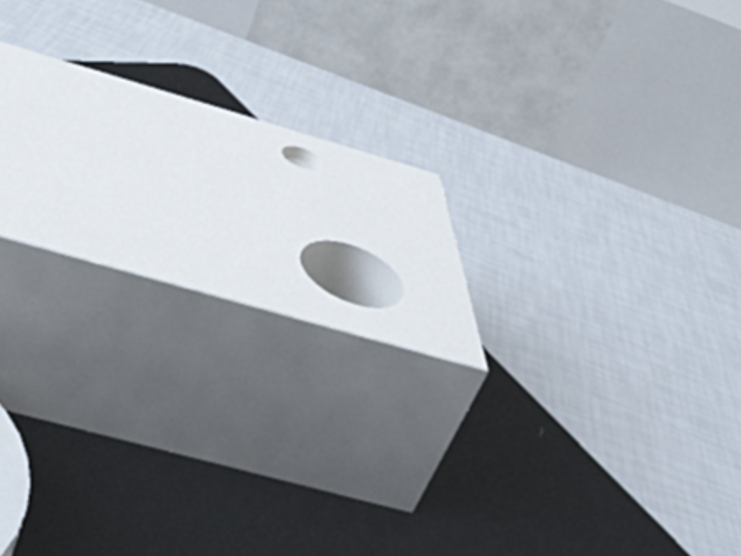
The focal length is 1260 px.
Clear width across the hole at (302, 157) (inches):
0.6
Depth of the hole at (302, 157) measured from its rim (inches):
0.2
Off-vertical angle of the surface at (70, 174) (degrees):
90
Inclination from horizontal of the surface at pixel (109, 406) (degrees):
90
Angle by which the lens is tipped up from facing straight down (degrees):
61
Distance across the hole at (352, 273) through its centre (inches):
1.3
